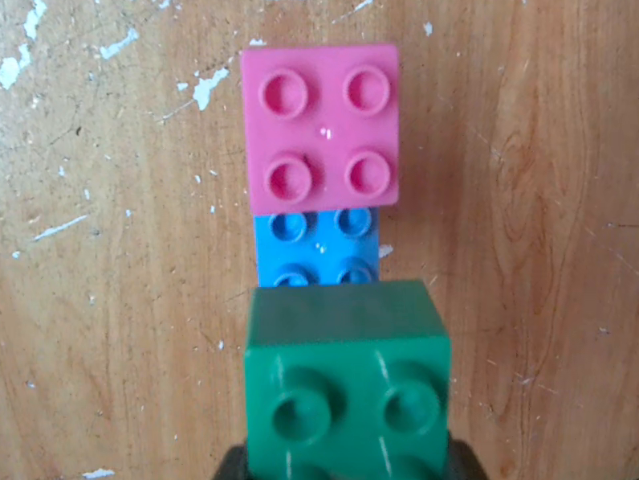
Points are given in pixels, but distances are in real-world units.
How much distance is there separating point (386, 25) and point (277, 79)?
0.397 ft

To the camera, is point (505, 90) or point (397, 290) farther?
point (505, 90)

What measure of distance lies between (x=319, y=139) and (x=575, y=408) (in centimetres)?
24.1

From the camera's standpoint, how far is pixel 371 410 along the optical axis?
0.278 ft

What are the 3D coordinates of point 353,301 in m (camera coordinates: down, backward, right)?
(0.009, -0.092, 0.006)

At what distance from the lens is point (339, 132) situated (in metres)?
0.09

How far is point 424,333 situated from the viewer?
3.30 inches

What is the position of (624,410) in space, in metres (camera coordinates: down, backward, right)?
(0.080, -0.280, 0.157)

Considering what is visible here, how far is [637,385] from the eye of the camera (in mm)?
276

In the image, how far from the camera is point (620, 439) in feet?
0.94

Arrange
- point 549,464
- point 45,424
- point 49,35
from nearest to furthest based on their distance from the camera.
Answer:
point 49,35 → point 45,424 → point 549,464

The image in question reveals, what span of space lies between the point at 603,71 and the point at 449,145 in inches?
2.84

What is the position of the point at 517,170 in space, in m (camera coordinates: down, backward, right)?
(-0.029, -0.224, 0.085)

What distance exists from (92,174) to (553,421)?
0.24 metres

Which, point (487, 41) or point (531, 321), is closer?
point (487, 41)

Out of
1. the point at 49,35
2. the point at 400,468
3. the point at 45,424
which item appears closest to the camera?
the point at 400,468

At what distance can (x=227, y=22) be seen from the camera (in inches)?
7.44

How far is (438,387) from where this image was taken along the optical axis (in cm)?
8.5

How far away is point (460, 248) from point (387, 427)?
161mm

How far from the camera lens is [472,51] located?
0.668 ft

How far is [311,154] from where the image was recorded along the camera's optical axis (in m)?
0.10

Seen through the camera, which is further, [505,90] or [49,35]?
[505,90]

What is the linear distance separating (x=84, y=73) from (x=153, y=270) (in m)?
0.07
